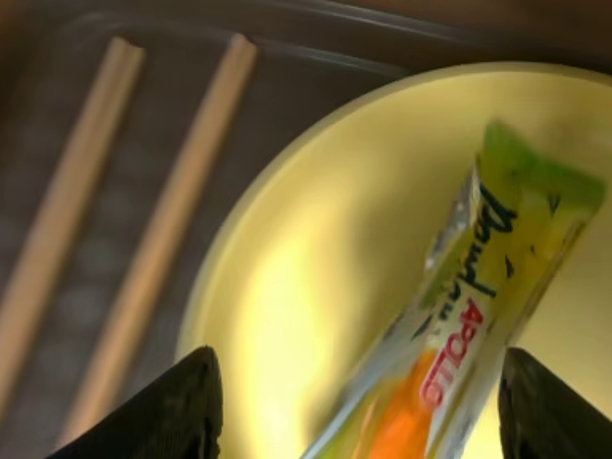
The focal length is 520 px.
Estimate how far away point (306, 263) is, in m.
0.162
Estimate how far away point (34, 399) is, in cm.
16.5
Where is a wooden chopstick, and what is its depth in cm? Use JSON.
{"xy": [83, 158], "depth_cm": 17.8}
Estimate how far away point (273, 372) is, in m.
0.159
